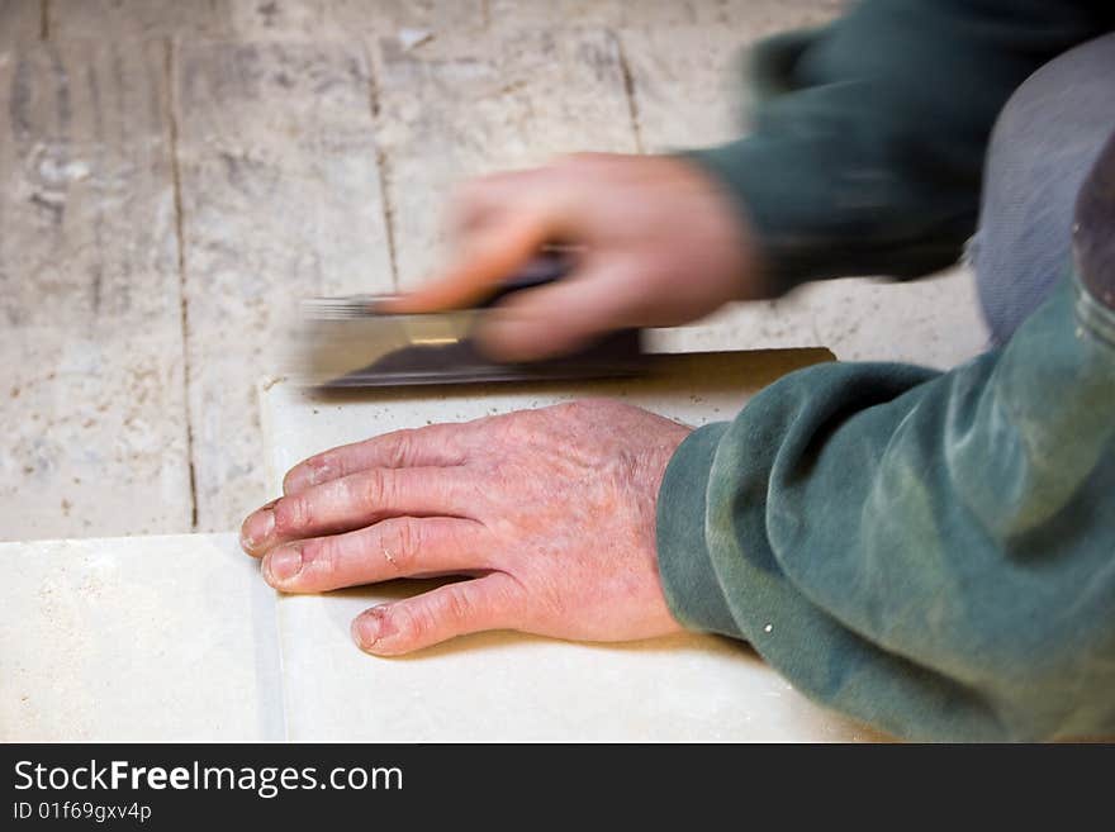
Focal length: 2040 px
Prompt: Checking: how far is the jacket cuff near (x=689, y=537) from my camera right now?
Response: 36.4 in.

